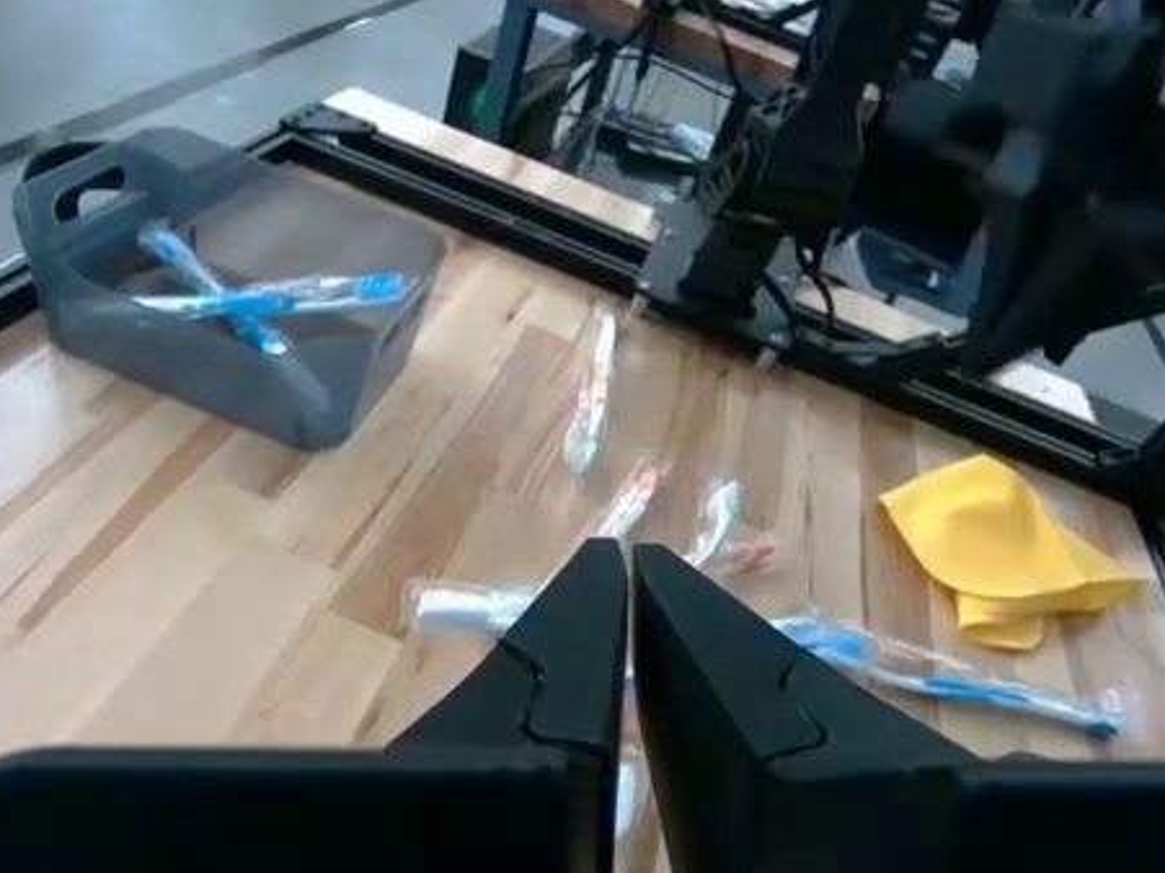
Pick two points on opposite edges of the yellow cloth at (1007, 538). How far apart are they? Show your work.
Physical span ~ 10.4 cm
Endpoints: (961, 464), (1053, 610)
Apparent span = sqrt((1053 - 961)**2 + (610 - 464)**2) = 173 px
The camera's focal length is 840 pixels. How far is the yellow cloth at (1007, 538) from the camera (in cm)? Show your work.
Distance = focal length * physical span / apparent span = 840 * 10.4 / 173 = 50.5 cm
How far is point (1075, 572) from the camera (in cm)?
50.8
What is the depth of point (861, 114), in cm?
53.3
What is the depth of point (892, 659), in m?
0.454
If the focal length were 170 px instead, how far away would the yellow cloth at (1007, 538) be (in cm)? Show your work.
Distance = focal length * physical span / apparent span = 170 * 10.4 / 173 = 10.2 cm
